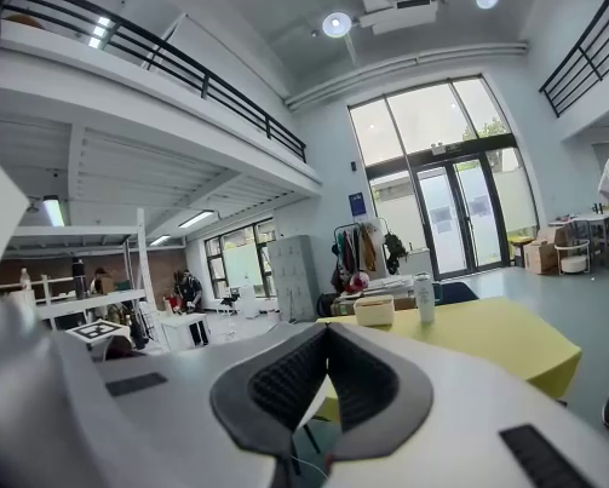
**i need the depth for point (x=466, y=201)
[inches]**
Roughly 108.5 inches.

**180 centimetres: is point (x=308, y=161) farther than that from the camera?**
Yes.

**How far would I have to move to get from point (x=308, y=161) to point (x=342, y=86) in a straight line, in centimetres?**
Roughly 194.0 centimetres.

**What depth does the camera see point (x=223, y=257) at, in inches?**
Roughly 231.9 inches.

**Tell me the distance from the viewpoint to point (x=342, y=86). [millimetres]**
Roughly 3266 millimetres.

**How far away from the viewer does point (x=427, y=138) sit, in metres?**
Roughly 3.012 metres.

